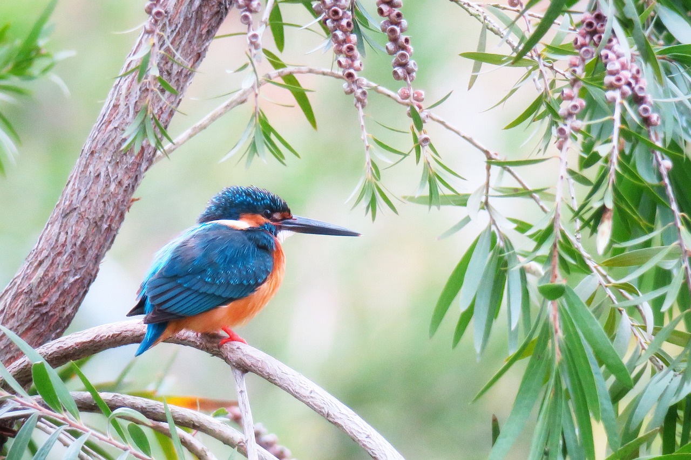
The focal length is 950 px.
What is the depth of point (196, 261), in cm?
68.2
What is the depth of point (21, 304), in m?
0.61
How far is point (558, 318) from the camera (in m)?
0.46
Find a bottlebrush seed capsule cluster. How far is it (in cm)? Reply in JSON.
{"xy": [614, 79], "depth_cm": 44.0}
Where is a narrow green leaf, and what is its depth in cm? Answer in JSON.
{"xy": [580, 362], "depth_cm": 45.9}
